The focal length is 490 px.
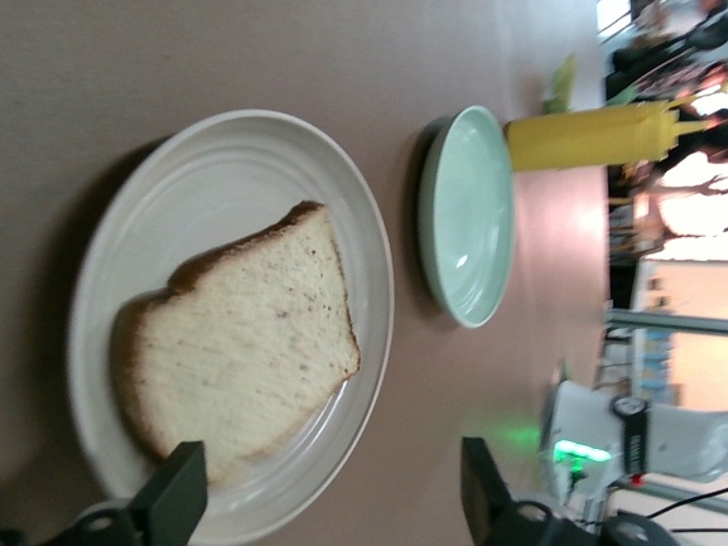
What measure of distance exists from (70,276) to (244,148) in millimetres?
97

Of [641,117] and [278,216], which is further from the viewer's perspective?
[641,117]

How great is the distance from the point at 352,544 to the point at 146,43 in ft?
1.080

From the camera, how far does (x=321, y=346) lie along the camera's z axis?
28.2 centimetres

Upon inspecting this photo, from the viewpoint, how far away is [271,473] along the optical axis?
0.838ft

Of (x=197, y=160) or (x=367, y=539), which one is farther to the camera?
(x=367, y=539)

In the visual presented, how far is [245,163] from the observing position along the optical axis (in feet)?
0.787

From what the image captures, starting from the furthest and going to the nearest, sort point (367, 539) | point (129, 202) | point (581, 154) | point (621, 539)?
point (581, 154) → point (367, 539) → point (129, 202) → point (621, 539)

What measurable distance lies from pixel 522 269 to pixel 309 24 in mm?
498

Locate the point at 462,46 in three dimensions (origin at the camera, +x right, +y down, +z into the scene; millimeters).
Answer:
(98, -226, 482)

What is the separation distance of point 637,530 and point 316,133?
21.3 cm

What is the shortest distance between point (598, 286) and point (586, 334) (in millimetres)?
231

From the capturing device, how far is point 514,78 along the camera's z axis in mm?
626

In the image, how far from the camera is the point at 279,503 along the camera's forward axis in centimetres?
25.1

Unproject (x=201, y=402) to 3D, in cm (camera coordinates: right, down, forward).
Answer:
(-7.1, 5.6, 21.2)

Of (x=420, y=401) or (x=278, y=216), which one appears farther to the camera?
(x=420, y=401)

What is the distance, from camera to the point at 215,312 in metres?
0.217

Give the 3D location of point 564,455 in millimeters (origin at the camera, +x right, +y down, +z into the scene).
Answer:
(339, 310, 822)

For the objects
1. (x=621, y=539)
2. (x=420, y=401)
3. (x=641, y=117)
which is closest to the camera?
(x=621, y=539)

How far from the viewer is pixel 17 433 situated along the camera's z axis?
0.167 metres

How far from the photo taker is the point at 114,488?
17.4cm

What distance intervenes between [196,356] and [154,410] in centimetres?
2.7

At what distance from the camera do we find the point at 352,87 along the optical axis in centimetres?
32.7
